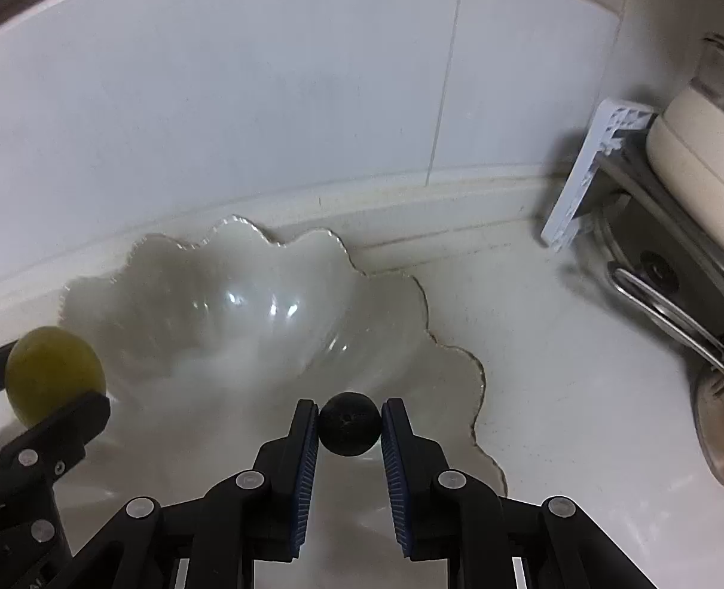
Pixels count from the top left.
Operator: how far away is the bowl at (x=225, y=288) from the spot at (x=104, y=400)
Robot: 13.1 centimetres
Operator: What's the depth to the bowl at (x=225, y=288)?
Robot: 23.6 centimetres
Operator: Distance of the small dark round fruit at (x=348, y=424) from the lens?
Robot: 11.3 centimetres
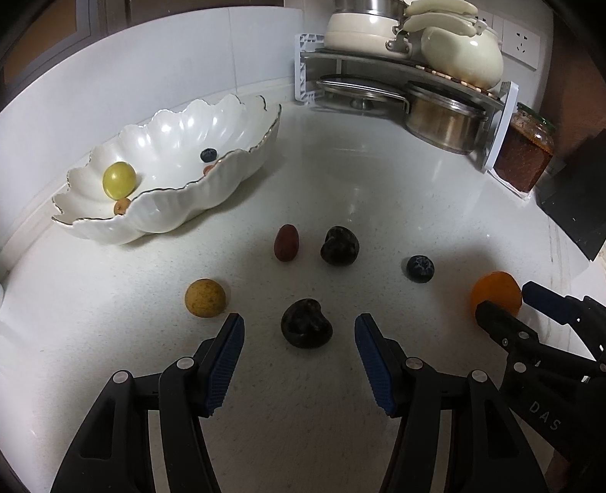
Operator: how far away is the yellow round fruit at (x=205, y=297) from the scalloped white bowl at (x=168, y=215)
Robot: 7.0 centimetres
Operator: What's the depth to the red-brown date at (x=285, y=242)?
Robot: 17.1 centimetres
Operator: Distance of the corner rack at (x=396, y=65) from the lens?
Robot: 26.9 centimetres
